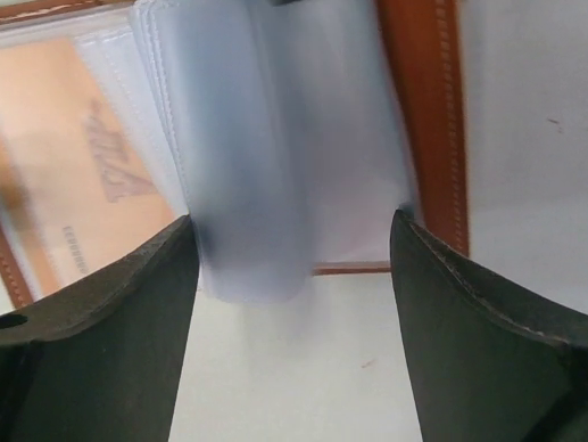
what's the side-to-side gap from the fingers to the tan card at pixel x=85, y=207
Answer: left: 7.1 centimetres
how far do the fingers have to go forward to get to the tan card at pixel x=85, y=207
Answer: 1.3 centimetres
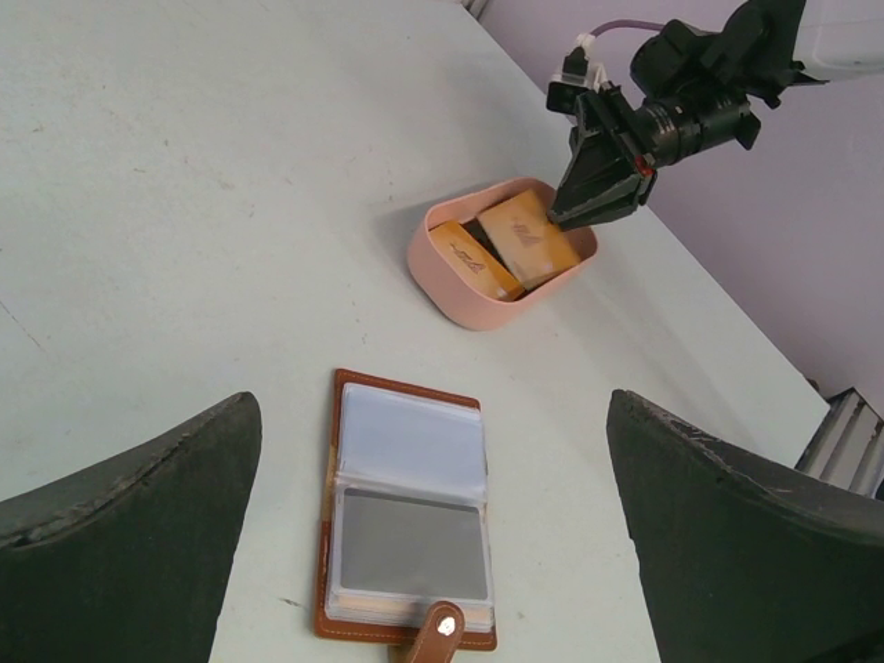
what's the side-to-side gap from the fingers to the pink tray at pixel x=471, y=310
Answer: right: 2.6 centimetres
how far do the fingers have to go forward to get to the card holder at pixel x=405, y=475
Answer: 7.6 centimetres
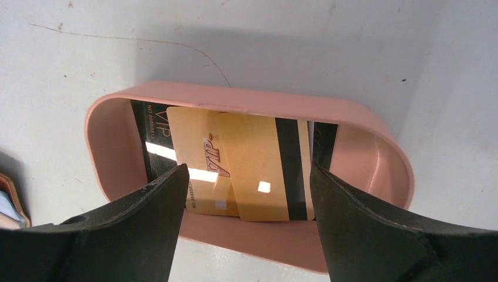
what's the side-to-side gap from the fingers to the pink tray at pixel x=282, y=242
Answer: right: 2.3 centimetres
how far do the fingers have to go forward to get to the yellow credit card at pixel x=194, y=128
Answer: 2.8 centimetres
